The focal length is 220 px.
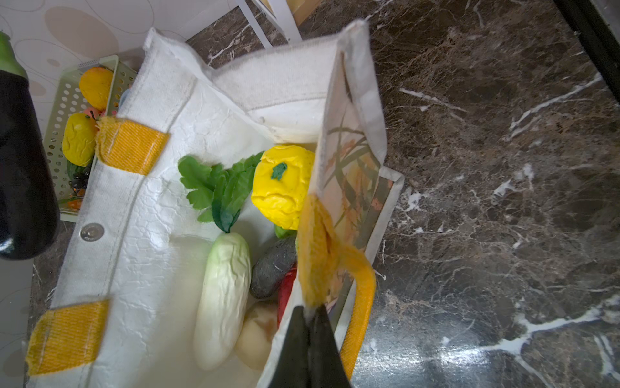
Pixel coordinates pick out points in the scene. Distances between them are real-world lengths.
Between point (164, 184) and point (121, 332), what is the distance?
4.99 inches

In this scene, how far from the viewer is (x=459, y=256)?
0.797 feet

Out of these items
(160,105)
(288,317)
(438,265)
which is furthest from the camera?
(438,265)

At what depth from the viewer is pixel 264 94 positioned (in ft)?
0.390

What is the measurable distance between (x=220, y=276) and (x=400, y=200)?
8.82 inches

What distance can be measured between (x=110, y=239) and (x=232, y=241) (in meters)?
0.101

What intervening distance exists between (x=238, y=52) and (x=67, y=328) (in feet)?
1.412

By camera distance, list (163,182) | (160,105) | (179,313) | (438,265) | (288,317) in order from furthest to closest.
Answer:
(438,265) > (179,313) > (163,182) > (160,105) > (288,317)

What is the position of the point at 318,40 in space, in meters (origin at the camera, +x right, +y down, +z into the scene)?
(0.004, -0.059, 0.090)

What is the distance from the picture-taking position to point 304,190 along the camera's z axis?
156 mm

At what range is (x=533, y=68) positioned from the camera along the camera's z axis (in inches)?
9.68

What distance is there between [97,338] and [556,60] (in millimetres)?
519

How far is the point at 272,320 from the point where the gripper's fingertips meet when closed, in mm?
187

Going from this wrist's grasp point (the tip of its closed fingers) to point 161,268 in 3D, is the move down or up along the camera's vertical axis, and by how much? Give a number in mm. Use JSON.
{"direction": "down", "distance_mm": 19}

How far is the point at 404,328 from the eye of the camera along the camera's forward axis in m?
0.250

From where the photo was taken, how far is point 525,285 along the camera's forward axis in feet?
0.720

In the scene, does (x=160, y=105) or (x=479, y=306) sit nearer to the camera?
(x=160, y=105)

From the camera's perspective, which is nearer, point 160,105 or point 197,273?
point 160,105

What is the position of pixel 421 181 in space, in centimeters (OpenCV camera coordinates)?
(13.8, -1.2, 26.9)

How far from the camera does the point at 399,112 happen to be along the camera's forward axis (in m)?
0.291

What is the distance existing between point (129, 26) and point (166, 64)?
1.595 feet

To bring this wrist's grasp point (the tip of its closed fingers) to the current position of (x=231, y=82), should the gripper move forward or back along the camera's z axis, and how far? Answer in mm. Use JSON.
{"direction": "forward", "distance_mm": 25}

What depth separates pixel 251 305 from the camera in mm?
260

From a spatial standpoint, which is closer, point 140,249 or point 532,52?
point 140,249

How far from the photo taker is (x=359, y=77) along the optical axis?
94 millimetres

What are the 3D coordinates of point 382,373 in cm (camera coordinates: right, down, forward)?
(8.5, 19.7, 25.1)

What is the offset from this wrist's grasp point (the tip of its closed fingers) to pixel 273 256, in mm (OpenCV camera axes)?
(-33, 6, 109)
